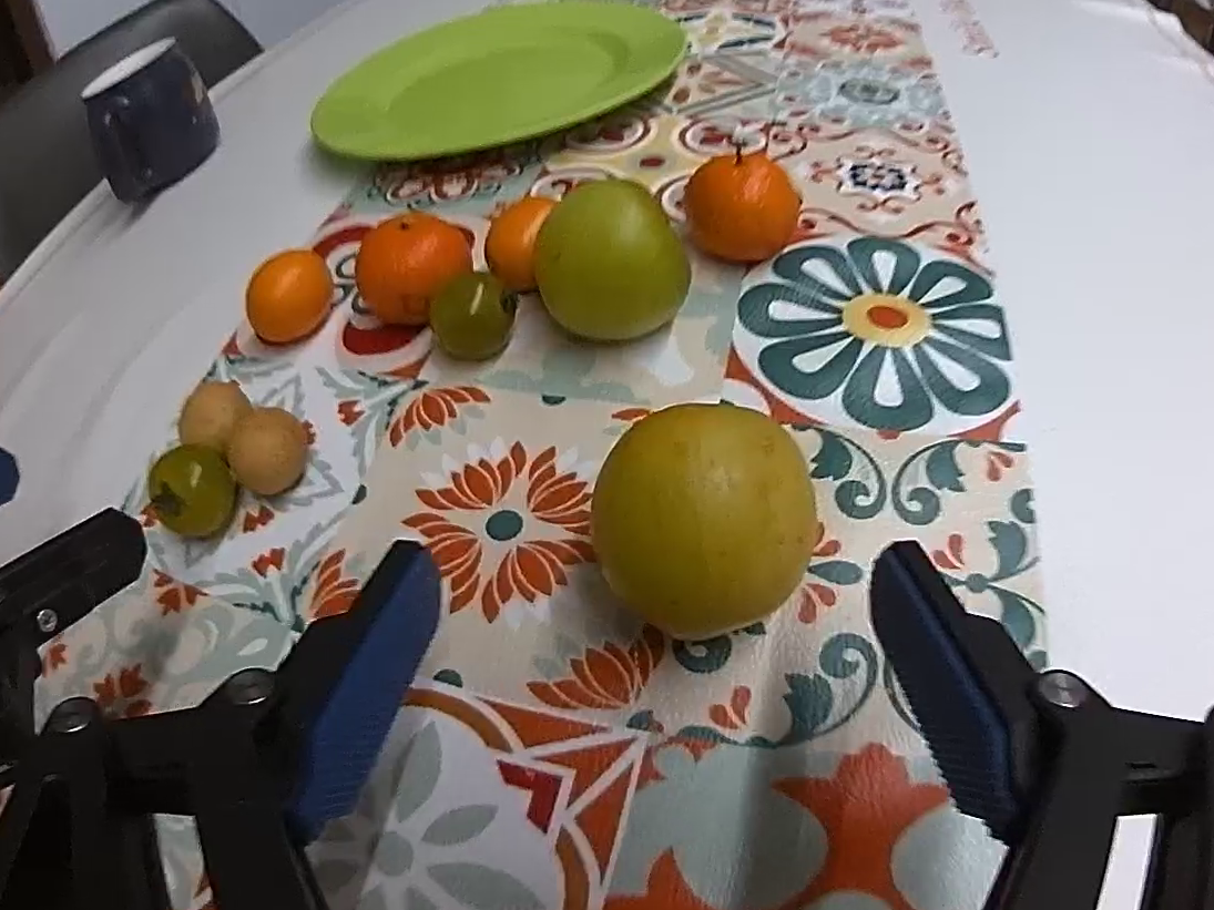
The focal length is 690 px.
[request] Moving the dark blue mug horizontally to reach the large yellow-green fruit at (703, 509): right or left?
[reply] right
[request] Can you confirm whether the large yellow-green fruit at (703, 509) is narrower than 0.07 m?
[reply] yep
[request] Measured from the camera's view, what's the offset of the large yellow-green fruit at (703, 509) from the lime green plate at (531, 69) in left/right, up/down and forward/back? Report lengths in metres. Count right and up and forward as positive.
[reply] 0.083, -0.201, -0.253
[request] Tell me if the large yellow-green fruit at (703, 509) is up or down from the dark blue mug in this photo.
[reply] down
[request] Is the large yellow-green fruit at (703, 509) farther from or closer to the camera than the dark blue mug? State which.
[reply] closer
